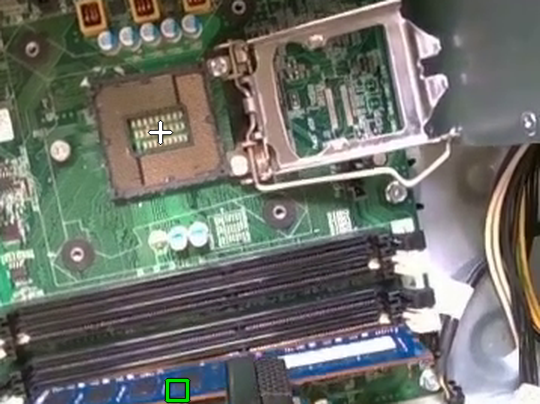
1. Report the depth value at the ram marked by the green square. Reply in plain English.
About 19.2 centimetres.
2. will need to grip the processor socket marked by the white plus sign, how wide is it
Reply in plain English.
roughly 4.0 centimetres
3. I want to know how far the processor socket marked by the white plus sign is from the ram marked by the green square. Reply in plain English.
About 8.9 centimetres, straight-line.
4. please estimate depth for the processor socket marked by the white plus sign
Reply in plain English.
Close to 21.5 centimetres.
